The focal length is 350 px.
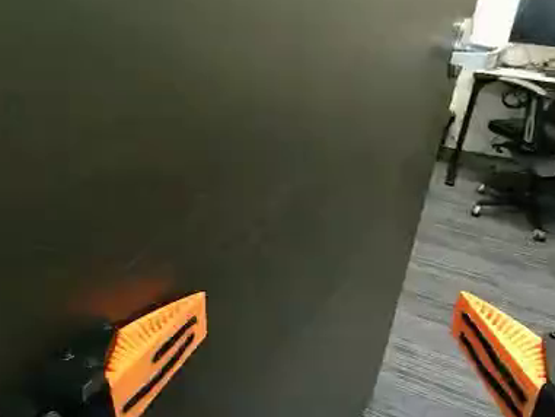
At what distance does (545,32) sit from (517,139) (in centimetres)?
81.4

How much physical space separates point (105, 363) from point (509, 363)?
0.484 feet

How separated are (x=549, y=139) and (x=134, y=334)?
85.91 inches

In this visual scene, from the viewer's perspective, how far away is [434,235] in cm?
185.7

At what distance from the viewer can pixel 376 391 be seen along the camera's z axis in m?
1.06

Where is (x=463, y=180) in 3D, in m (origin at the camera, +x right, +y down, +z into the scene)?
(1.450, -0.225, 2.560)

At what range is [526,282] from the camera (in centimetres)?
151.3

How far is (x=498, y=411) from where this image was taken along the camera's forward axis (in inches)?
38.73

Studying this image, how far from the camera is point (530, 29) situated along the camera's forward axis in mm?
2092

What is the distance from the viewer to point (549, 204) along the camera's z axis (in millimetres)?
2224

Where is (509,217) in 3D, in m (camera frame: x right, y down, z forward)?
(1.471, 0.056, 2.048)

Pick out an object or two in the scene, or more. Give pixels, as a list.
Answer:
- dark door [171, 78]

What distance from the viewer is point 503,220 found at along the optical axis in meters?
2.01

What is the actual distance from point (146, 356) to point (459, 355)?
4.380 ft

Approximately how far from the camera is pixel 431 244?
1.78m
